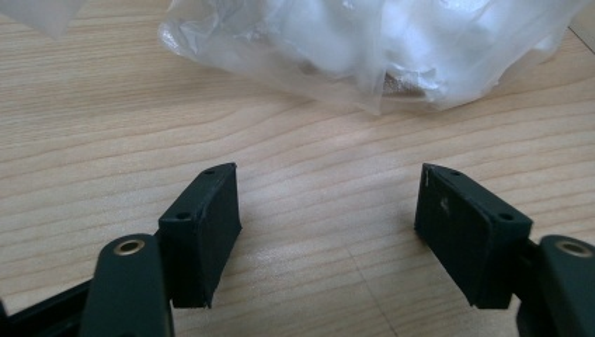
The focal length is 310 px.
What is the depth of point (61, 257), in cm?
10.1
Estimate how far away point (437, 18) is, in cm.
10.4
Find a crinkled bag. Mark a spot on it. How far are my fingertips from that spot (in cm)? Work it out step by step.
Where the fingertips would meet: pixel (323, 189), depth ≈ 11.4 cm
Crinkled bag: pixel (383, 55), depth ≈ 11.0 cm
Ahead = object depth − fingertip depth = 11.0 − 11.4 = -0.4 cm
Right of the fingertips ≈ 2.1 cm
Down from the fingertips ≈ -4.8 cm
Distance = √(ahead² + right² + down²) = √((-0.4)² + 2.1² + (-4.8)²) = 5.3 cm
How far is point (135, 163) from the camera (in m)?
0.120
